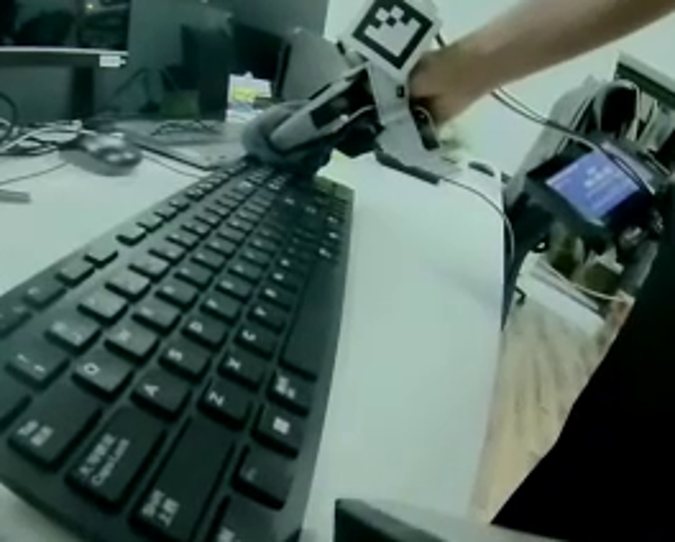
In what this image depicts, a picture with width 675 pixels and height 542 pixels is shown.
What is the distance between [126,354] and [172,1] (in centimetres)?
67.8

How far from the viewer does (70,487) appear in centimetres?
7.1

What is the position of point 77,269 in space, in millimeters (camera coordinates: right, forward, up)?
(-88, 112, 3)

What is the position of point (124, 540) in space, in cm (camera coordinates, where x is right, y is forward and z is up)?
(-4.7, 7.2, -6.9)

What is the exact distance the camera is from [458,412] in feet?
0.62

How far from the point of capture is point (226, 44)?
0.70m

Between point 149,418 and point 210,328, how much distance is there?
3.7 centimetres

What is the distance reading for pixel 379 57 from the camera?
1.117 feet

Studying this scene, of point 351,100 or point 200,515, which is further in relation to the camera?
point 351,100

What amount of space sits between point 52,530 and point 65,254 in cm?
17.2

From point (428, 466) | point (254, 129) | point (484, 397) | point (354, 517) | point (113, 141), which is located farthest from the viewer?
point (254, 129)

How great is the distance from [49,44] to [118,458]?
36.1cm

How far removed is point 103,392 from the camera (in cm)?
8.3

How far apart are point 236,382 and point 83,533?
62mm

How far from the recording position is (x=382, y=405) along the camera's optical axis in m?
0.17

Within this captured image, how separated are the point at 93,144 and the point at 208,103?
17.02 inches

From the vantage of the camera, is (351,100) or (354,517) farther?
(351,100)

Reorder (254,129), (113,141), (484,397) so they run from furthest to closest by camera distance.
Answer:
(254,129)
(113,141)
(484,397)

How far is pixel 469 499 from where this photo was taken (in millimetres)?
145

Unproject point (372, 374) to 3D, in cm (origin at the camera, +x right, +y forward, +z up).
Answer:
(1.8, 19.0, -4.9)

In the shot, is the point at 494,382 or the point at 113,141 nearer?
the point at 494,382

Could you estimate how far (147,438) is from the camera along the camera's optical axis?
8.1 centimetres

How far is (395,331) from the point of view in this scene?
235 millimetres
